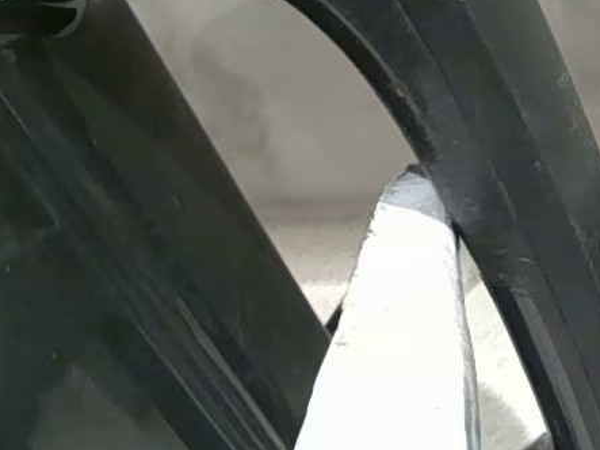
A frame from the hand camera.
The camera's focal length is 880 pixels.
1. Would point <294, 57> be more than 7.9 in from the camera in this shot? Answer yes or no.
Yes.
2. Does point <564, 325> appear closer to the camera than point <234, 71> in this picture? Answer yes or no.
Yes.
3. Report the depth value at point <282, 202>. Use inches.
From the lens, point <282, 202> is about 21.0 in away.
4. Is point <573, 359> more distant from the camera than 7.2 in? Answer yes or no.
No.
